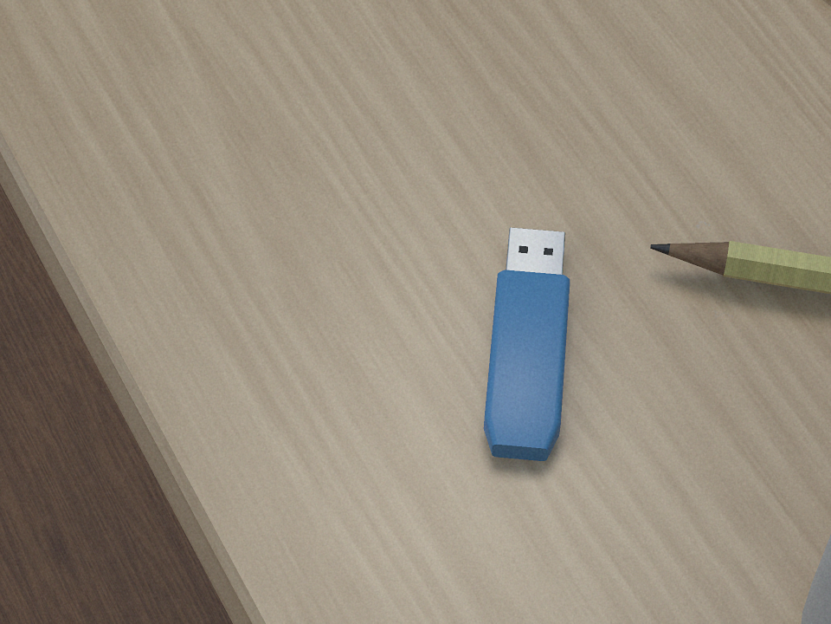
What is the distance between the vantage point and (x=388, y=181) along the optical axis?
436 millimetres

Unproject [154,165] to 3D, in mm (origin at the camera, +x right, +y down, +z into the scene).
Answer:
(-58, -32, 437)

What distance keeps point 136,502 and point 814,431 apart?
761mm

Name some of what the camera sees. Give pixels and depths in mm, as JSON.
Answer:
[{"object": "plug", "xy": [528, 347], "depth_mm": 403}]

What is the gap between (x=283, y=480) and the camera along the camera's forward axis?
394 mm

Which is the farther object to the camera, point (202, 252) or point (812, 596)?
point (202, 252)

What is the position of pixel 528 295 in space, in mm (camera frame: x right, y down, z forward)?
(23, -4, 410)

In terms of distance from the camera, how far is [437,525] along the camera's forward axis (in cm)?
38.9

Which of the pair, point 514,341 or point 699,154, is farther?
point 699,154

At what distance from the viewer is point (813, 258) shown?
0.41 m

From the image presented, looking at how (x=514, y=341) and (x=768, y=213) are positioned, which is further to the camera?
(x=768, y=213)

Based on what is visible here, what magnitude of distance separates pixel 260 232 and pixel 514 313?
0.06 m

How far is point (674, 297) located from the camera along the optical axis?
16.49 inches

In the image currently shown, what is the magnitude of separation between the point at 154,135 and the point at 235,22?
3.8 cm

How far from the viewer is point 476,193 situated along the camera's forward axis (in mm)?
434

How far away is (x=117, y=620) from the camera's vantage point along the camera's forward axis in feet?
3.54

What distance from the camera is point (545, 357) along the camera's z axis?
0.40 m

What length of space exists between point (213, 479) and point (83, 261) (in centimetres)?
6.1
